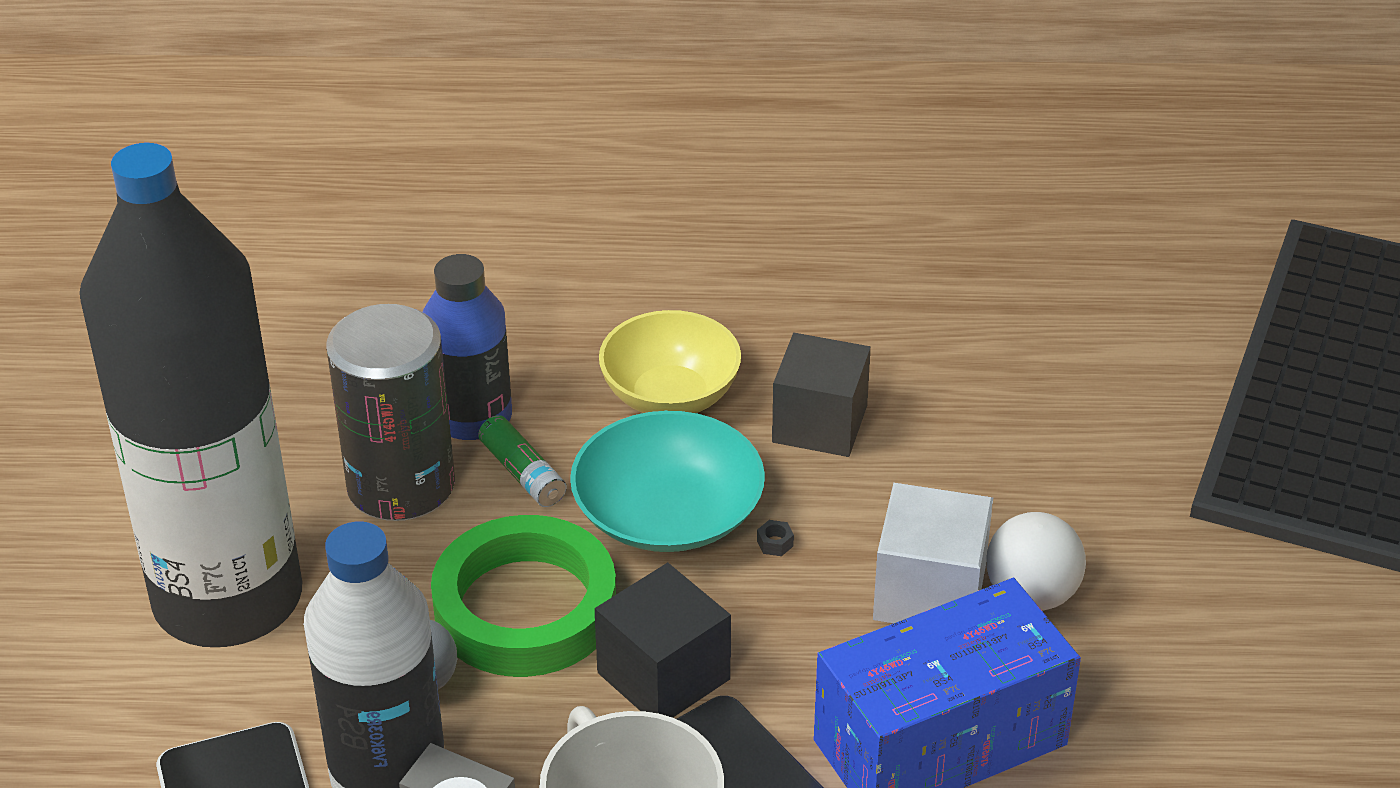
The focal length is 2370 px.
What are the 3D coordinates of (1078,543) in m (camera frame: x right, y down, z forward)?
(0.216, 0.085, 1.348)

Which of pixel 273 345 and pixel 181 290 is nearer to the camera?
pixel 181 290

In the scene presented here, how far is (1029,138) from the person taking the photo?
1719mm

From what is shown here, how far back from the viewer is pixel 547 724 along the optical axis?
130.8 cm

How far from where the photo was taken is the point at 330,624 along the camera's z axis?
1181mm

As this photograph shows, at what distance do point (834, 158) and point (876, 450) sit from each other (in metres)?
0.307

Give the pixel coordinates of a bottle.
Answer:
(371, 663)

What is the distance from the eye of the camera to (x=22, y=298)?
158.6 centimetres

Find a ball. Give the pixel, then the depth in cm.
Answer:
(1038, 557), 133.3 cm

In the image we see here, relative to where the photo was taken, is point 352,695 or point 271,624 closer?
point 352,695

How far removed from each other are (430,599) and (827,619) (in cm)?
23.1

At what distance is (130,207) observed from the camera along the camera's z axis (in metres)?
1.179

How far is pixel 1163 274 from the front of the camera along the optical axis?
5.254ft

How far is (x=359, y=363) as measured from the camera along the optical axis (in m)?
1.350

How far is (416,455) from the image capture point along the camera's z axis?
4.565ft

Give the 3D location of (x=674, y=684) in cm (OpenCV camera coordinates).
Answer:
(-1.4, 15.9, 129.4)

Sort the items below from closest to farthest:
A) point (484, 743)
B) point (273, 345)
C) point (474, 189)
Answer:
1. point (484, 743)
2. point (273, 345)
3. point (474, 189)

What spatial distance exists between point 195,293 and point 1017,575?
482 mm

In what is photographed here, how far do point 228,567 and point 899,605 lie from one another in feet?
1.241
